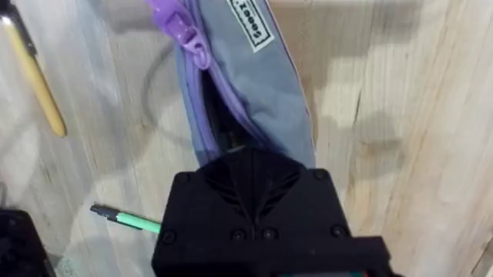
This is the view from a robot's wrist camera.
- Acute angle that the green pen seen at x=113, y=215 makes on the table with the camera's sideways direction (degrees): 18
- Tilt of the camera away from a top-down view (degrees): 26
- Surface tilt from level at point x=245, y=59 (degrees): 46
